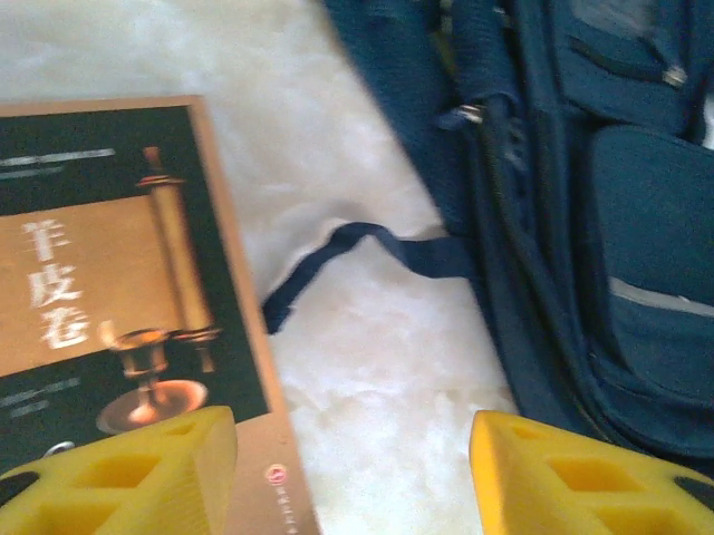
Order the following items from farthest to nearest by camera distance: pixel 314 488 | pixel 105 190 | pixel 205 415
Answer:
pixel 314 488 → pixel 105 190 → pixel 205 415

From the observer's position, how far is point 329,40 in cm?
25.3

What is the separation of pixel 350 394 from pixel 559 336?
0.347 feet

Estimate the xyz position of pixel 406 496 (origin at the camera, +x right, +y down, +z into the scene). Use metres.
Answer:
(0.029, 0.116, 0.223)

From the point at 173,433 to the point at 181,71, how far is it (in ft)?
0.643

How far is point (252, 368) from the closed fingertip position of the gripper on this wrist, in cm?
10.2

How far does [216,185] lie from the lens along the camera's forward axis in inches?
7.65

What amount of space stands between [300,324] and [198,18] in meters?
0.167

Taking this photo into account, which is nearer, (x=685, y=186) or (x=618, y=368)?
(x=618, y=368)

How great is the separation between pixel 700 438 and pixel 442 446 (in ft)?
0.461

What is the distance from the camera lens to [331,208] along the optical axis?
0.772 feet

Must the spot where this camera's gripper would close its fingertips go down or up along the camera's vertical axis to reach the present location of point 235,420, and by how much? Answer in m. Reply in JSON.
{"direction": "down", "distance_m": 0.027}

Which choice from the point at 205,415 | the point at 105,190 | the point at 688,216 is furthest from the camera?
the point at 688,216

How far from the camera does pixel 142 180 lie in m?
0.182

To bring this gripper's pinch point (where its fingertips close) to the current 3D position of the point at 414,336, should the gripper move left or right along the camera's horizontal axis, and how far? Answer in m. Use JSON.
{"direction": "right", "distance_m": 0.035}

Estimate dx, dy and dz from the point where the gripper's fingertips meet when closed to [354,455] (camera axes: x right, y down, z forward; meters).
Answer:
(0.001, 0.057, 0.123)

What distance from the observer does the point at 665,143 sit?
0.265 m

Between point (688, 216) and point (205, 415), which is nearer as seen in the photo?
point (205, 415)

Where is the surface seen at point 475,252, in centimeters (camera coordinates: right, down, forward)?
(7.2, -1.1, 24.9)

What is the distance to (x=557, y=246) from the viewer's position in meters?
0.227

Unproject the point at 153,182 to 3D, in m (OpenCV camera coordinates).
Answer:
(-0.083, -0.038, 0.184)

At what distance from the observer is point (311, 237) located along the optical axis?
22.8 cm

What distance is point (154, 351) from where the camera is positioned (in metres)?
0.175

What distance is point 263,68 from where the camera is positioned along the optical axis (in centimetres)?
23.4

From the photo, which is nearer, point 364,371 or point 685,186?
point 364,371

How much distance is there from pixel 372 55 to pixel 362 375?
0.573ft

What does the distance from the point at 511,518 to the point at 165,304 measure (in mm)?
150
